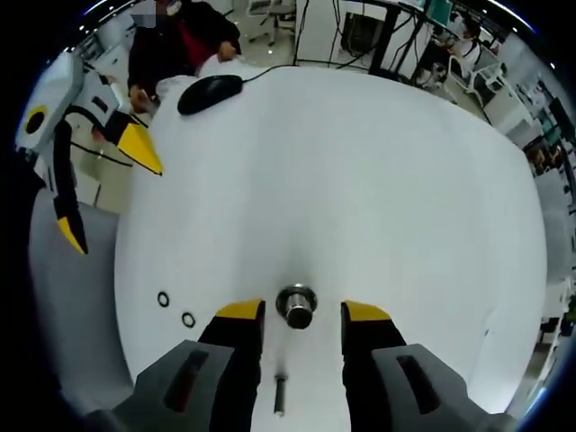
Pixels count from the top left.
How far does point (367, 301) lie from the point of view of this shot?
The estimated depth of point (367, 301) from the camera is 17.6 centimeters.
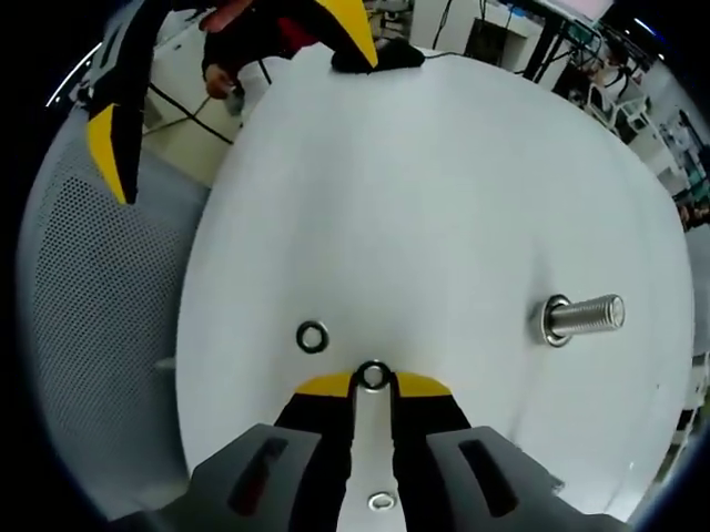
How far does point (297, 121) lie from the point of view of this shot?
The estimated depth of point (297, 121) from the camera is 17.5 centimeters.
